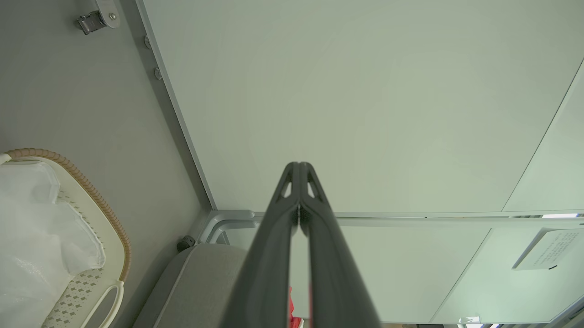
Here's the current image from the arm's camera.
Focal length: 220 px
Is the spot at (209, 133) or the spot at (502, 36) the nearer one? Use a full sentence.
Of the spot at (502, 36) and the spot at (209, 133), the one nearer the lens is the spot at (502, 36).
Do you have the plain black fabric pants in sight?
No
I want the one farther from the camera, the spot at (84, 161) or the basket. Use a full sentence. Not visible? Then just say "missing".
As for the spot at (84, 161) and the basket, the farther away is the spot at (84, 161).
